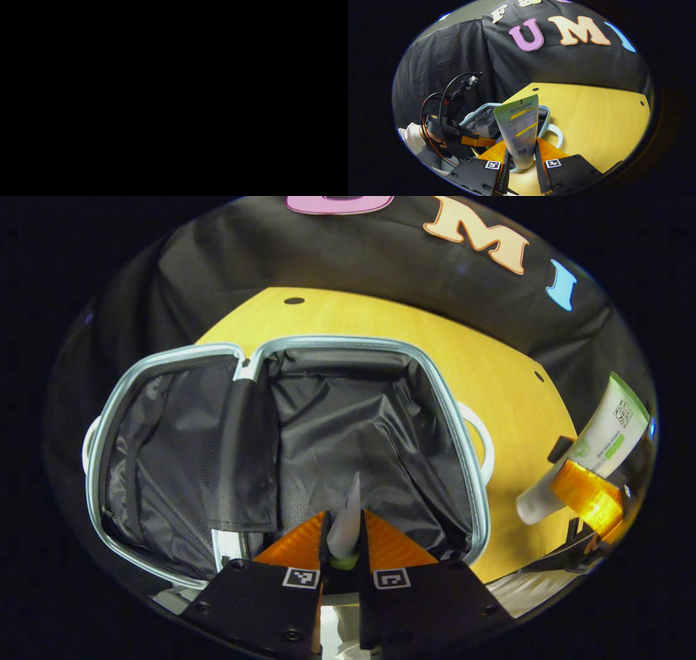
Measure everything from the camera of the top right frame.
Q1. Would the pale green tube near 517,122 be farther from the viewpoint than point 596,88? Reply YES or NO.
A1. NO

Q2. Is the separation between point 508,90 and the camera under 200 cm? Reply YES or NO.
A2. YES

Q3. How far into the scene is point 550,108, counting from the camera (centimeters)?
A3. Somewhere near 45.6 cm.

